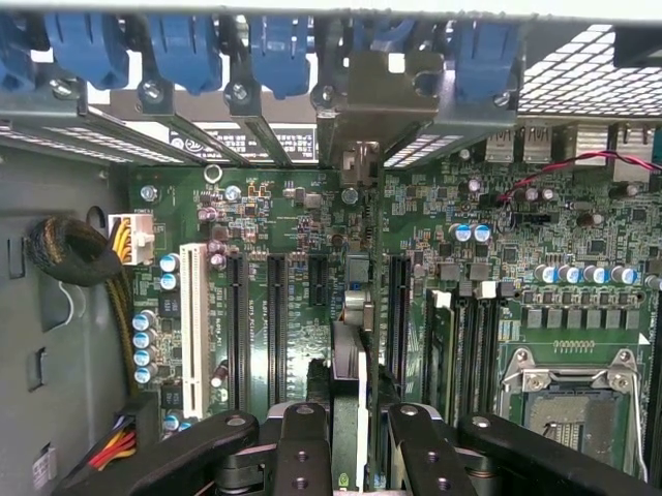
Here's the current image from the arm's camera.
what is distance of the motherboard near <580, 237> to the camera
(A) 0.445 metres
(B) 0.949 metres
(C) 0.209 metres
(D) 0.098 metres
(C) 0.209 metres
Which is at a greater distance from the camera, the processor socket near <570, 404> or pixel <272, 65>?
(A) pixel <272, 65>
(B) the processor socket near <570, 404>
(B) the processor socket near <570, 404>
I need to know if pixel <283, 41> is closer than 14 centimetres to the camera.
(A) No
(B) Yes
(B) Yes
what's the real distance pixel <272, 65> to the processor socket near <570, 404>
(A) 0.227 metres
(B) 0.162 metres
(A) 0.227 metres
